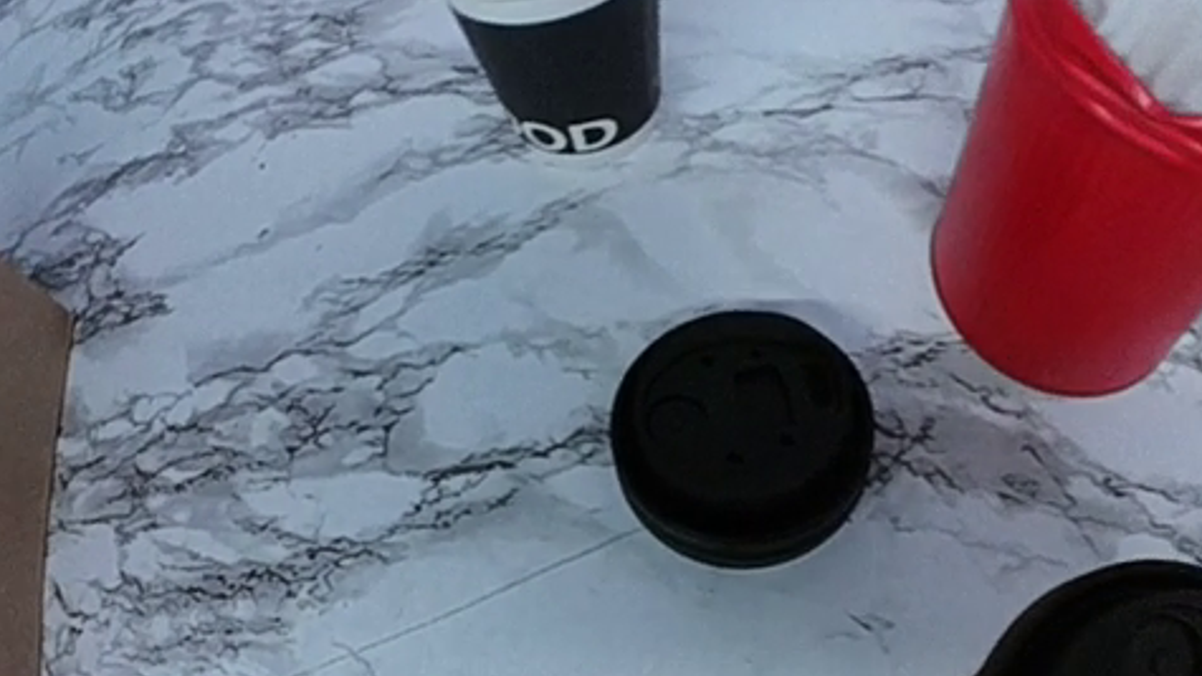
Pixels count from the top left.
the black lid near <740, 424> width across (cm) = 8.6
